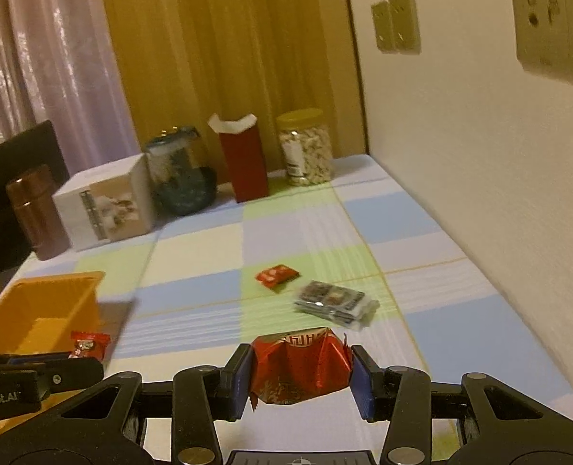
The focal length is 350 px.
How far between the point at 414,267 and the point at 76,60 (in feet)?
5.563

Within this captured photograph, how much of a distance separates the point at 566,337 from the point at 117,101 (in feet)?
5.785

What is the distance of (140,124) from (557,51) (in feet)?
2.491

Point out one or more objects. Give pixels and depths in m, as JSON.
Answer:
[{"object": "crumpled red foil snack", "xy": [299, 367], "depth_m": 0.127}]

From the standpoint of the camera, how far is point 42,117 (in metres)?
1.409

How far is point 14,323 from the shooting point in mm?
436

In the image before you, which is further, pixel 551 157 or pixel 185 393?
pixel 551 157

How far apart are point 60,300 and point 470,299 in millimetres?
564

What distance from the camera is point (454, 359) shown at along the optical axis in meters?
0.292

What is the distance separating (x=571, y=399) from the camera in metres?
0.211

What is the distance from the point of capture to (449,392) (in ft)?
0.261

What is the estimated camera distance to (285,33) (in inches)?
26.41

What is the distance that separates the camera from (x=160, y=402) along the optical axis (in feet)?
0.268

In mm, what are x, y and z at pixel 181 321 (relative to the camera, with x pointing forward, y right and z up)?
(425, -133, -110)

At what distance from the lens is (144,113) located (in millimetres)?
715

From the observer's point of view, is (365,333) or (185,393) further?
(365,333)

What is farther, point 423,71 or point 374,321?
point 423,71

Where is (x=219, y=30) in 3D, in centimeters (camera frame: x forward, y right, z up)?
(65.3, -14.2, 42.3)
